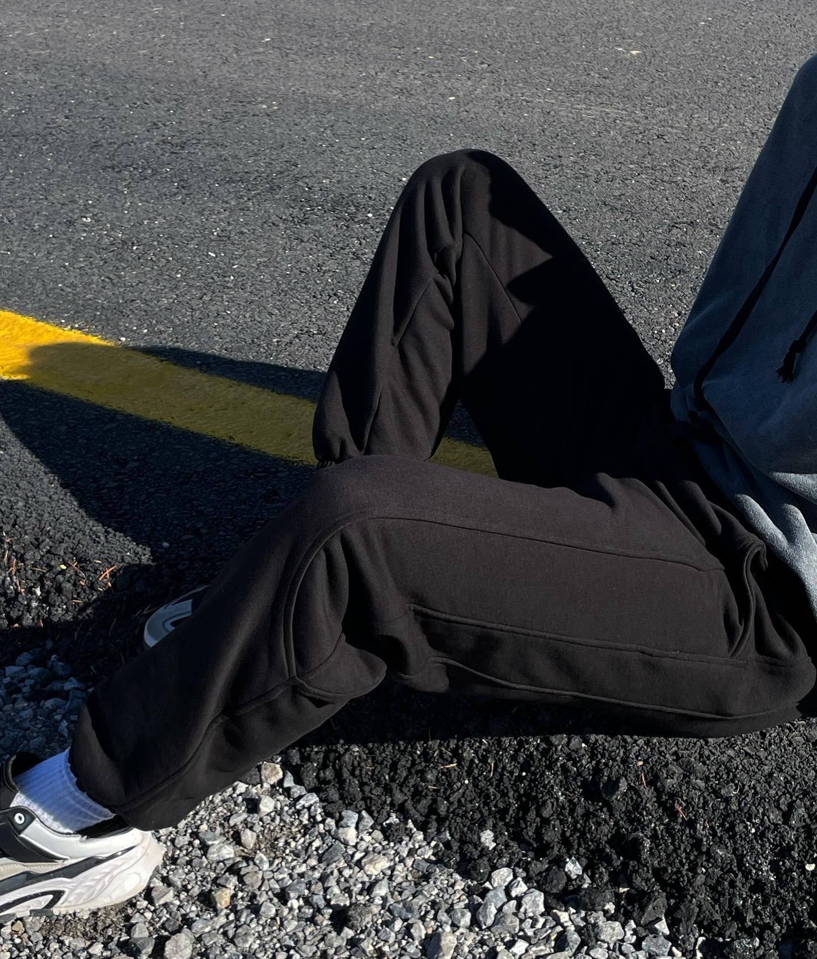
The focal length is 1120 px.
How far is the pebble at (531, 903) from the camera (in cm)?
184.8
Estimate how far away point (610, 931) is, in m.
1.804
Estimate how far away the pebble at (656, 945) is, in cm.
177.6
